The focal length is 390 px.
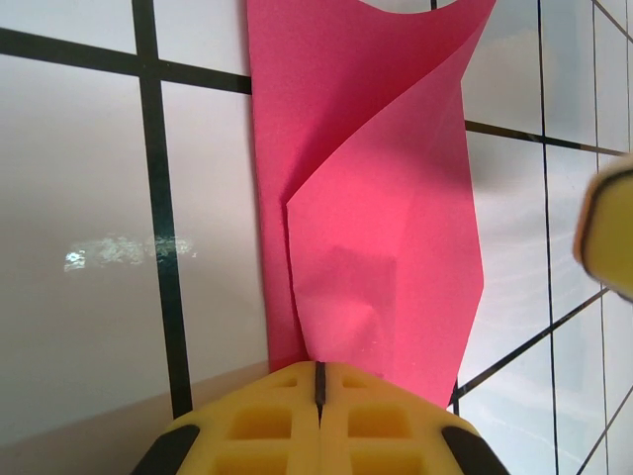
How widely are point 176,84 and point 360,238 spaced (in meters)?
0.059

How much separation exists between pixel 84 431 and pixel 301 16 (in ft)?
0.324

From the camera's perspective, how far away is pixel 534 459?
19.3 centimetres

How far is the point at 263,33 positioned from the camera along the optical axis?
0.289 ft

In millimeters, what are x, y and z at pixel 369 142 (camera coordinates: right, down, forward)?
(15, -27, 108)

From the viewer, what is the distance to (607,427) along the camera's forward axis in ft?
0.928

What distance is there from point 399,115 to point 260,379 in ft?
0.272

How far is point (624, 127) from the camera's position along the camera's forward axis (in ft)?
1.048

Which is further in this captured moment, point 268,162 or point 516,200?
point 516,200

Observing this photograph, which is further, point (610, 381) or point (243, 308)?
point (610, 381)

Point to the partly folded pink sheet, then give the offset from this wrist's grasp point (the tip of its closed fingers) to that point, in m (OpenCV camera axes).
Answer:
(376, 247), offset (0.016, -0.032, 0.018)

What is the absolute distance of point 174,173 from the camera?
0.076 metres

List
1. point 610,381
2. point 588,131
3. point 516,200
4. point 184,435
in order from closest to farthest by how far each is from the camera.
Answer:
point 184,435
point 516,200
point 588,131
point 610,381

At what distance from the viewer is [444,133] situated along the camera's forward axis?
13.6 cm

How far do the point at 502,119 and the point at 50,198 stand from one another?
0.171 m

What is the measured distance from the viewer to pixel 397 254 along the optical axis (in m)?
0.119

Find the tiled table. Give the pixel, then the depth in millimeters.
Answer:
[89, 198], 66 millimeters

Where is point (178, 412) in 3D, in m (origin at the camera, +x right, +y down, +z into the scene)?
(-0.027, 0.034, 0.076)

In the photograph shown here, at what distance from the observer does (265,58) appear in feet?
0.291
